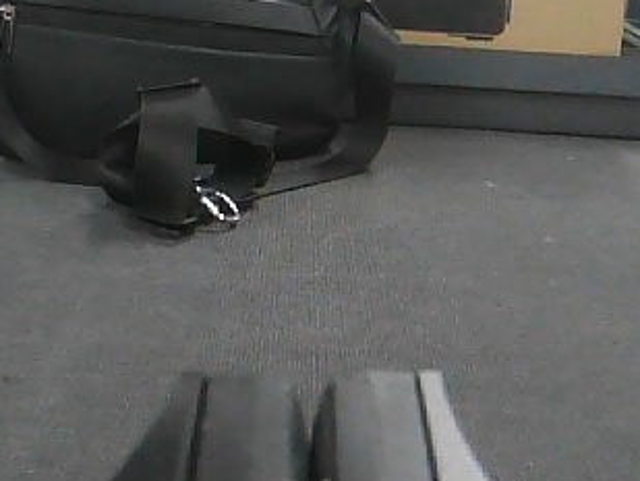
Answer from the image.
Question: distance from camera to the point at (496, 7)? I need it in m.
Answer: 0.911 m.

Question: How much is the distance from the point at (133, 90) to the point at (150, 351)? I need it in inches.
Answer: 12.2 in.

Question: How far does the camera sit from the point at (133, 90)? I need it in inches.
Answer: 29.7 in.

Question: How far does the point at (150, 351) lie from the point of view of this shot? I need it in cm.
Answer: 50.0 cm.

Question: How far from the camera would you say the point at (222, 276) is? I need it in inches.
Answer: 23.2 in.

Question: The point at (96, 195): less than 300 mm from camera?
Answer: No.

